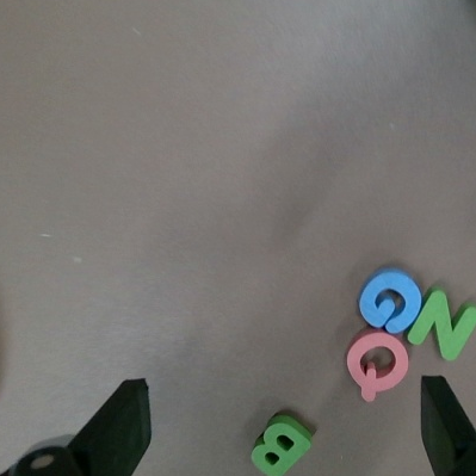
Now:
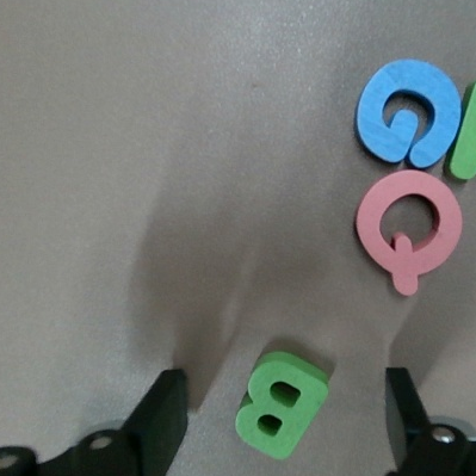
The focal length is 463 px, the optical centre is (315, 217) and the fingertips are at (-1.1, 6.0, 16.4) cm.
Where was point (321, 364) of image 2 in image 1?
[309, 428]
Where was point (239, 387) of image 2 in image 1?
[256, 431]
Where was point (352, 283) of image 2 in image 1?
[338, 387]
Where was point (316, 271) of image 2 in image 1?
[317, 376]
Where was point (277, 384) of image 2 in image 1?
[281, 436]
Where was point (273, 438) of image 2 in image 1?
[272, 466]
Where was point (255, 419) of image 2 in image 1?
[264, 454]
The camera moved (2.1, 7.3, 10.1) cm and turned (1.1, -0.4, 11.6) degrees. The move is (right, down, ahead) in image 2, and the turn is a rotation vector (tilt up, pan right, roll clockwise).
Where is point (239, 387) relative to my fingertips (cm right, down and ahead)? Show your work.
Same point in image 1: (256, 431)
Lens distortion: small
With the camera's turn undone = (256, 431) rotated by (-1.1, 0.4, -11.6) degrees = (304, 449)
Parallax in x = 304 - 239 = 65 px
Pixels from centre = 304 - 315 = -11 px
Depth = (focal length * move right - pixels from centre * move ahead) / parallax = (463 * 2.1 - (-11) * 10.1) / 65 = (972.3 - (-111.1)) / 65 = 1083.4 / 65 = 16.7 cm
Right of the camera = (x - centre x) * depth / focal length = (239 - 315) * 16.7 / 463 = -2.7 cm
Down from the camera = (y - centre y) * depth / focal length = (387 - 217) * 16.7 / 463 = 6.1 cm
From the fingertips = (right, down, depth) - fingertips = (-2.7, 6.1, 16.7) - (-1.1, 6.0, 16.4) = (-1.6, 0.1, 0.3) cm
Is that point where the fingertips would close? yes
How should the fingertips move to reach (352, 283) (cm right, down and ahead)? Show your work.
Same point in image 1: (338, 387)
Lens distortion: small
With the camera's turn undone = (338, 387) rotated by (-1.1, 0.4, -11.6) degrees = (376, 389)
Parallax in y = 389 - 283 = 106 px
Pixels from centre = 389 - 217 = 172 px
Depth = (focal length * move down - pixels from centre * move ahead) / parallax = (463 * 7.3 - 172 * 10.1) / 106 = (3379.9 - 1737.2) / 106 = 1642.7 / 106 = 15.5 cm
Right of the camera = (x - centre x) * depth / focal length = (352 - 315) * 15.5 / 463 = 1.2 cm
Down from the camera = (y - centre y) * depth / focal length = (283 - 217) * 15.5 / 463 = 2.2 cm
From the fingertips = (right, down, depth) - fingertips = (1.2, 2.2, 15.5) - (-1.1, 6.0, 16.4) = (2.3, -3.8, -0.9) cm
Is that point where the fingertips would close? no
